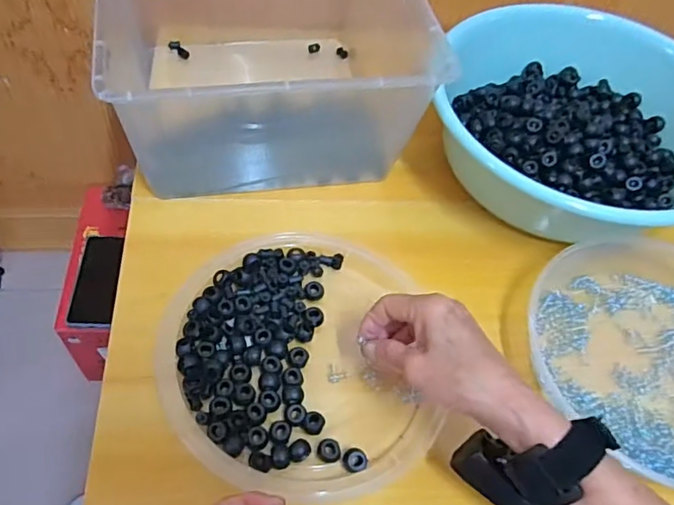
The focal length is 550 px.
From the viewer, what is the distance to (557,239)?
545mm

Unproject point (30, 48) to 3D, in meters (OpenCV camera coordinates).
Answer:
(-0.411, -0.270, 0.708)

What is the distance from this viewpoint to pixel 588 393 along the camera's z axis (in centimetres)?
46.9

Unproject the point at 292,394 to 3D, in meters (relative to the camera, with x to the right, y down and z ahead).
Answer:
(-0.037, 0.113, 0.425)

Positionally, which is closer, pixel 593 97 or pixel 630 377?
pixel 630 377

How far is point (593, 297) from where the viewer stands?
0.532m

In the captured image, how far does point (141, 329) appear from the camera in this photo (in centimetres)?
44.5

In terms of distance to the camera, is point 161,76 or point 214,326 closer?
point 214,326

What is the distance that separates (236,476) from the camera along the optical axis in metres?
0.377

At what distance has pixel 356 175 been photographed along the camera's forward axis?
0.589 meters

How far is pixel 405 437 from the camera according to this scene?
412 millimetres

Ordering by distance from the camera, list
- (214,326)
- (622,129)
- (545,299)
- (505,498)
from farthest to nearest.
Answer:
1. (622,129)
2. (545,299)
3. (214,326)
4. (505,498)

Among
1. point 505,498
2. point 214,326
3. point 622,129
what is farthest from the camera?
point 622,129

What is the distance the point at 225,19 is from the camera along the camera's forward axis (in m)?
0.669

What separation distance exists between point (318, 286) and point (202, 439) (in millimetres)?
168

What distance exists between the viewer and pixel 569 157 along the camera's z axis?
0.555m

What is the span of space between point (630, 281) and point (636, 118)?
7.93 inches

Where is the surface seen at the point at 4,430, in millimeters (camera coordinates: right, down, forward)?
(-557, 298, 847)

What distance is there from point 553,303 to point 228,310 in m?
0.293

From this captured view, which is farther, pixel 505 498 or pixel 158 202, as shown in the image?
pixel 158 202

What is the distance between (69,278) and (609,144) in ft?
2.388

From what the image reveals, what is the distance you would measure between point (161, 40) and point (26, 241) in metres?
0.578

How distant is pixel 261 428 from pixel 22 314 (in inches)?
30.29
